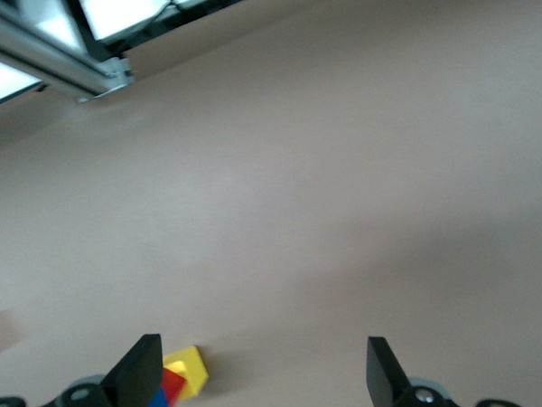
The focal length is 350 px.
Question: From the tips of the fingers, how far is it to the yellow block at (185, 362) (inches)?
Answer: 13.3 in

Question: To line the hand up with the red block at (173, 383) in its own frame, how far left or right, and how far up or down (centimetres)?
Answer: Left: 13.0 cm, down: 17.1 cm

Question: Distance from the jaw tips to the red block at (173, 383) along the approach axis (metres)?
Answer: 0.243 m

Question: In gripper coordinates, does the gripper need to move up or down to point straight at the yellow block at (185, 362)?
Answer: Down

